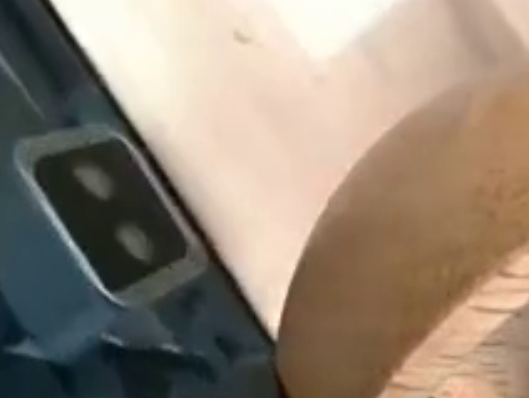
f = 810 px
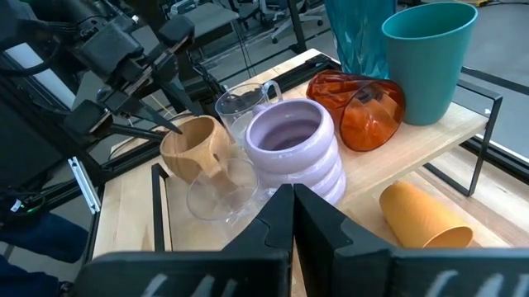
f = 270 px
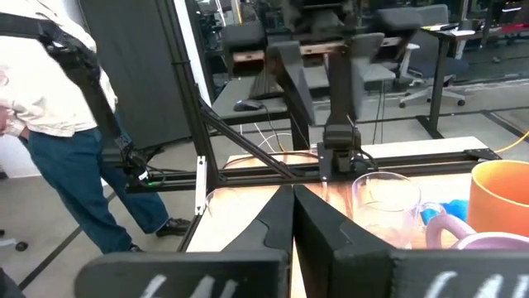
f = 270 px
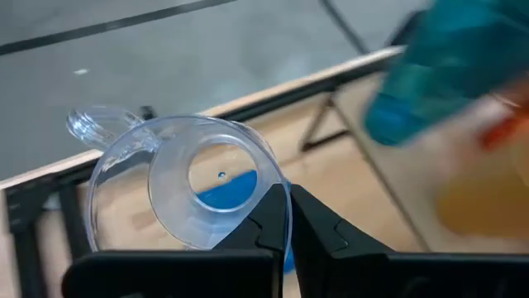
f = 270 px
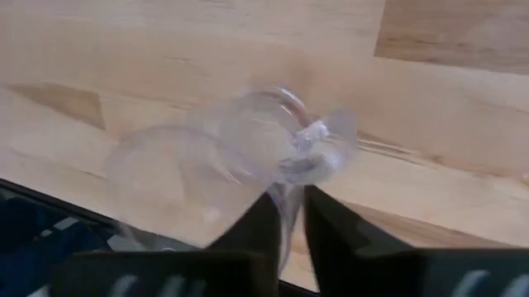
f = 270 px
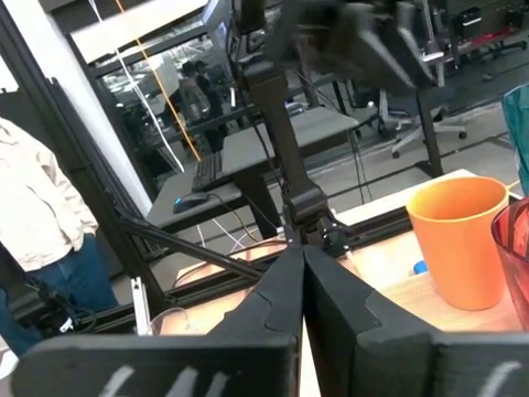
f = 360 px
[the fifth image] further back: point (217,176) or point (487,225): point (217,176)
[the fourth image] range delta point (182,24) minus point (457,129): 131 cm
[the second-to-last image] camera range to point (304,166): 17 cm
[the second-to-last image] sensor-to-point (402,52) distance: 12 cm
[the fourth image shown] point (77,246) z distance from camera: 32 cm
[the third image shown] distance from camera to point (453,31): 202 cm
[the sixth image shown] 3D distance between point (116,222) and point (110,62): 334 cm
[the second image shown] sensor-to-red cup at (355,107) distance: 30 cm
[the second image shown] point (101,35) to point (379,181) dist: 34 cm
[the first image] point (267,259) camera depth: 22 cm
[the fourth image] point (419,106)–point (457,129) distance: 12 cm
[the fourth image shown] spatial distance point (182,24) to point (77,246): 159 cm
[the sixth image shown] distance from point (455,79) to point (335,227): 372 cm
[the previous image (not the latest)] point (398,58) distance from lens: 13 cm
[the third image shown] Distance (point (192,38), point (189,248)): 332 cm
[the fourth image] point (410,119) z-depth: 24 cm
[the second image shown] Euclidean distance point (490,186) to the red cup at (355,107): 28 cm
